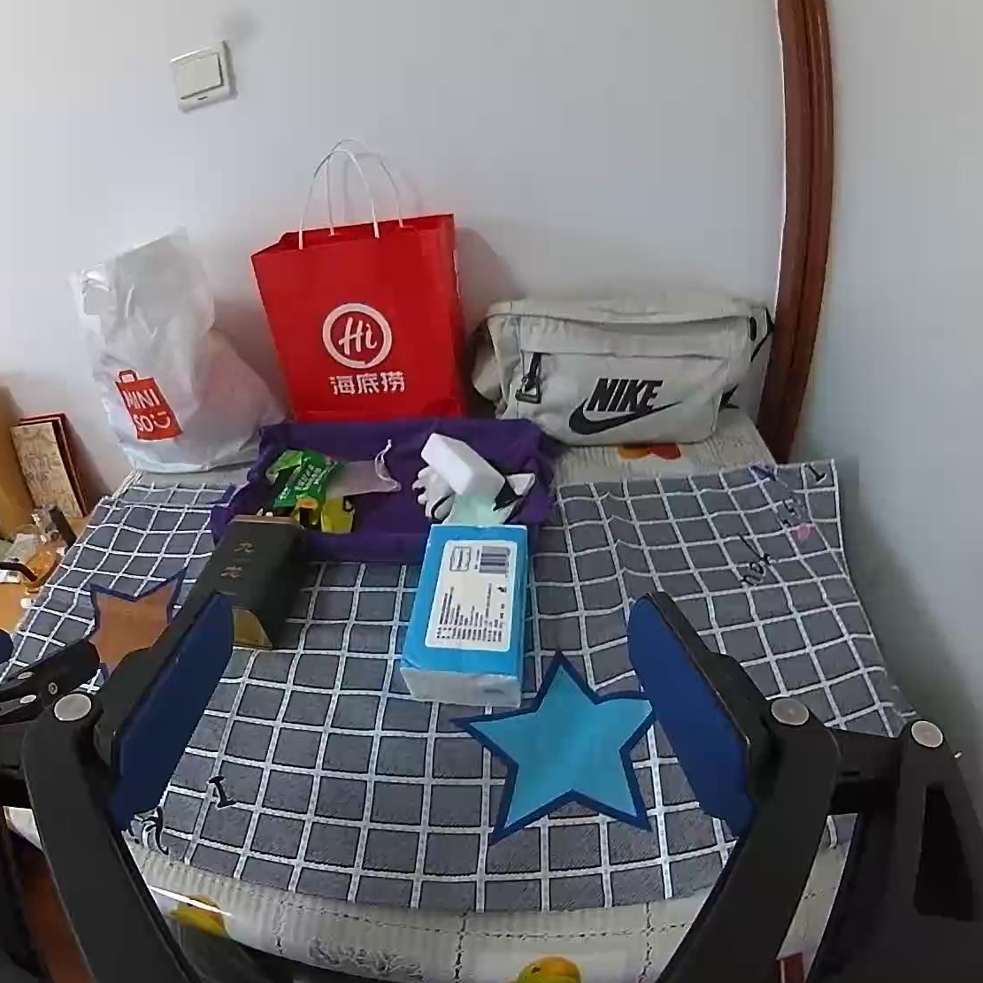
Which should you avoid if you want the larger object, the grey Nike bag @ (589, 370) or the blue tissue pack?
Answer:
the blue tissue pack
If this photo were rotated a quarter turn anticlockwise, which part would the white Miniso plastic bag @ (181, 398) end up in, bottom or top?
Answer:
bottom
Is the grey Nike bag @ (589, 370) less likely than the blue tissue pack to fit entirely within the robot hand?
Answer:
yes
